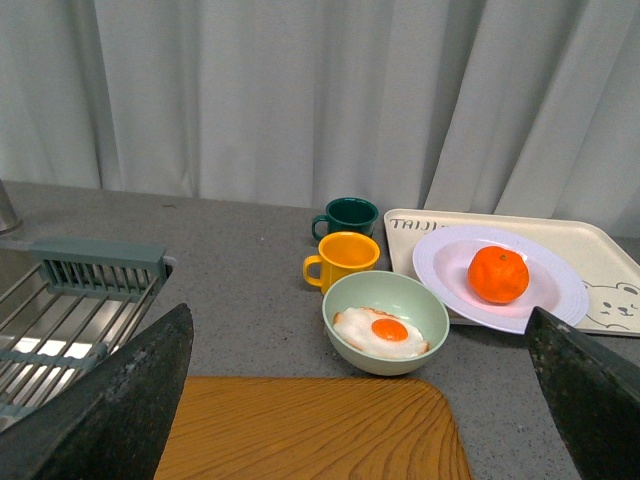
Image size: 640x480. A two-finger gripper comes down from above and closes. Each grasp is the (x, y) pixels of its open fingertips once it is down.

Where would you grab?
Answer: [[463, 264], [534, 288]]

